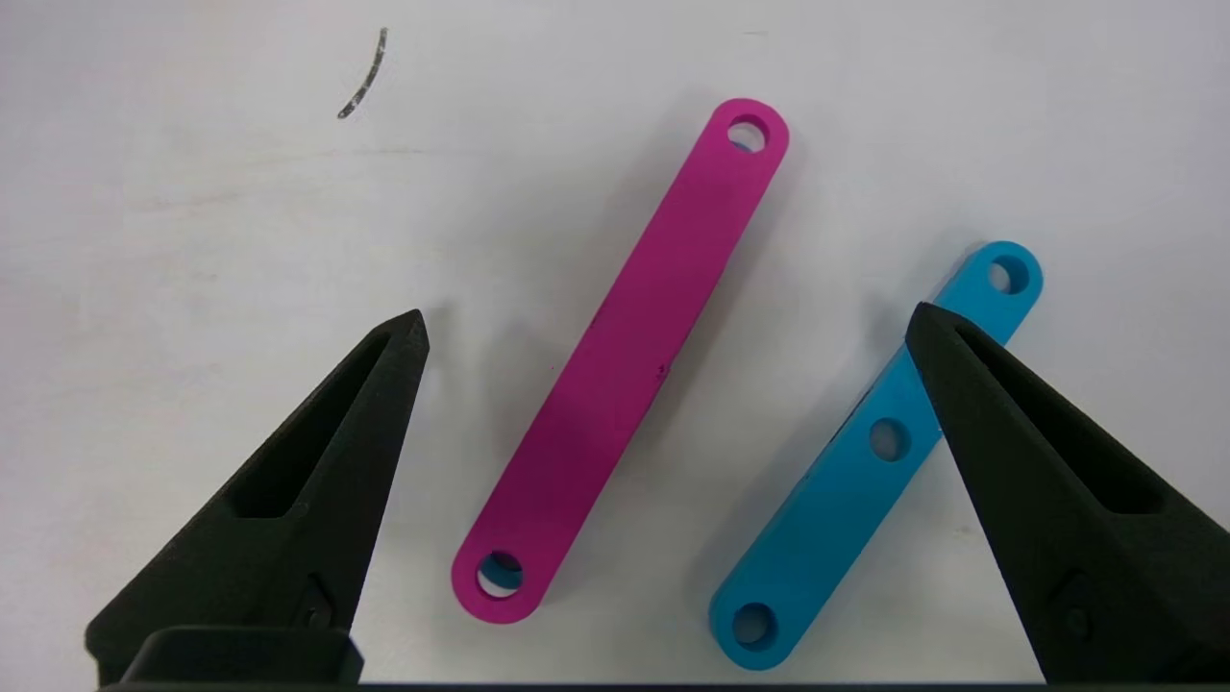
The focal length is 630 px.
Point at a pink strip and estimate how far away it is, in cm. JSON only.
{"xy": [617, 368], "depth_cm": 13.5}
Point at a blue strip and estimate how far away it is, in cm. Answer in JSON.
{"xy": [771, 597], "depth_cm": 13.2}
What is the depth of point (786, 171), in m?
0.159
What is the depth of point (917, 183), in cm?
16.1
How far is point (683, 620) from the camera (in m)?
0.138
